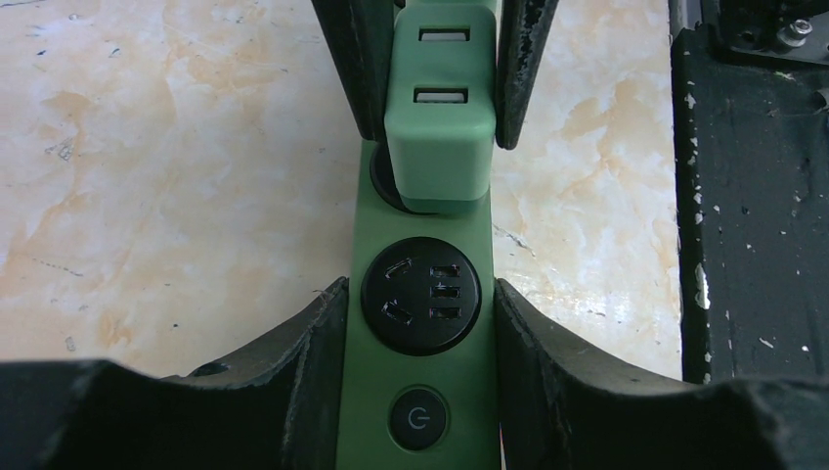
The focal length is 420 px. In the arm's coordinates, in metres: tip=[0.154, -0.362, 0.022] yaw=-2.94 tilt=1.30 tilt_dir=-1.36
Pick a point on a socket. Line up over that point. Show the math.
Socket: at (421, 286)
Where the gripper would land: (421, 289)
Error right in the image ≈ 0.001 m
Error up in the image ≈ -0.005 m
Image right, in the arm's axes = (cos(yaw), sin(yaw)) = (cos(-2.94), sin(-2.94)) = (-0.980, -0.200)
Image up, in the arm's axes = (-sin(yaw), cos(yaw)) = (0.200, -0.980)
Move = error right × image right + error up × image up = 0.001 × (-0.980, -0.200) + (-0.005) × (0.200, -0.980) = (-0.002, 0.005) m
Target = tip + move = (0.154, -0.362) + (-0.002, 0.005) = (0.152, -0.357) m
Length of the move = √((-0.002)² + 0.005²) = 0.005 m
Lined up before the move (within 0.02 m)? 0.005 < 0.02, so yes
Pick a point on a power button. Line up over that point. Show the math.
Power button: at (418, 411)
Where the gripper would land: (421, 289)
Error right in the image ≈ 0.000 m
Error up in the image ≈ -0.040 m
Image right, in the arm's axes = (cos(yaw), sin(yaw)) = (cos(-2.94), sin(-2.94)) = (-0.980, -0.200)
Image up, in the arm's axes = (-sin(yaw), cos(yaw)) = (0.200, -0.980)
Move = error right × image right + error up × image up = 0.000 × (-0.980, -0.200) + (-0.040) × (0.200, -0.980) = (-0.008, 0.039) m
Target = tip + move = (0.154, -0.362) + (-0.008, 0.039) = (0.146, -0.323) m
Length of the move = √((-0.008)² + 0.039²) = 0.040 m
Lined up before the move (within 0.02 m)? 0.040 ≥ 0.02, so no
